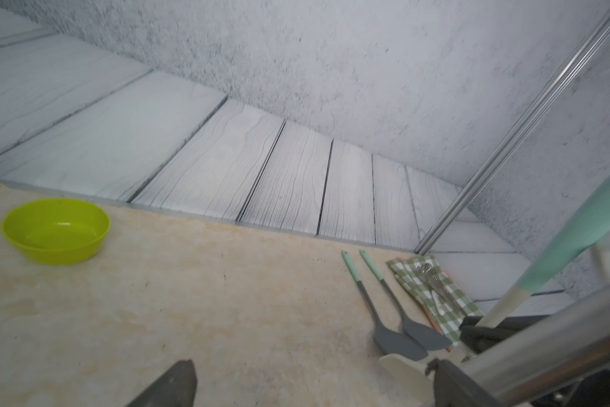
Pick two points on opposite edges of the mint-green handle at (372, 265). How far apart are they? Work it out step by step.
Physical size ~ 10.0 cm
Opposite edges: (361, 249), (382, 280)
Size in the image = sqrt((382 - 361)**2 + (280 - 249)**2) = 37 px
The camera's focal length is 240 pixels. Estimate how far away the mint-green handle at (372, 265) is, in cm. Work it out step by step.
Distance from the camera = focal length * physical size / size in the image = 240 * 10.0 / 37 = 64.9 cm
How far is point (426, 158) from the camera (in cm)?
69.3
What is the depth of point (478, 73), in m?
0.578
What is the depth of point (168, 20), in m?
0.375
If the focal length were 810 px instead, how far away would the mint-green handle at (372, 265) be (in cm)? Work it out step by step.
Distance from the camera = focal length * physical size / size in the image = 810 * 10.0 / 37 = 218.9 cm
